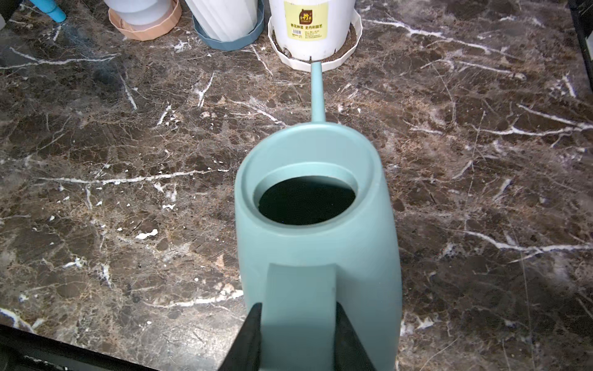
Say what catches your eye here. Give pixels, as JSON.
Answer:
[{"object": "watering can", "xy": [317, 245]}]

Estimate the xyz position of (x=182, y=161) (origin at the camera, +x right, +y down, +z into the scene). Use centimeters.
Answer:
(-17.3, -4.2, 32.4)

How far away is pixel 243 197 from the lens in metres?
0.09

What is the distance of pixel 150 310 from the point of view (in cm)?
26.4

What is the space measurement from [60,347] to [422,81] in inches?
24.56

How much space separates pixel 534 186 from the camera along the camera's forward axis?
292 mm

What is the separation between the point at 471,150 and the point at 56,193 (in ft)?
2.07

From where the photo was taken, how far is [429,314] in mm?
251

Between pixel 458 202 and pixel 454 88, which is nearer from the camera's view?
pixel 458 202

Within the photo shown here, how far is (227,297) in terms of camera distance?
0.871 feet

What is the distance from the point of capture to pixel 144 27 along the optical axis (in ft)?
1.27

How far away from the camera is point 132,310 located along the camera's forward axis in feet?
0.87

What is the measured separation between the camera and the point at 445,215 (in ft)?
0.94

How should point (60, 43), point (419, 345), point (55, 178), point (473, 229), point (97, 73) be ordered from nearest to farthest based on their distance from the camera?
point (419, 345) → point (473, 229) → point (55, 178) → point (97, 73) → point (60, 43)

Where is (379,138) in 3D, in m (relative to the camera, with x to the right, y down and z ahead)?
(0.134, -0.075, 0.323)

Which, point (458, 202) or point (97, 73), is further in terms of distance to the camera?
point (97, 73)

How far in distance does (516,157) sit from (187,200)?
19.25 inches

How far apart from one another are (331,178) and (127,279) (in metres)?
0.32
